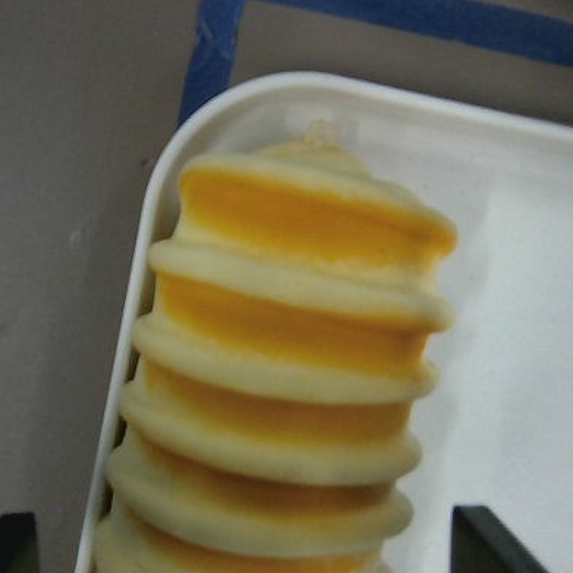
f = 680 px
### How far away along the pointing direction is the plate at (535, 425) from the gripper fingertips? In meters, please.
0.015 m

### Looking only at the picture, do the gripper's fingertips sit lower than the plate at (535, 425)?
Yes

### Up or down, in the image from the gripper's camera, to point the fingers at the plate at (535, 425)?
Up

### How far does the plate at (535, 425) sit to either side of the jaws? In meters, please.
0.076 m right

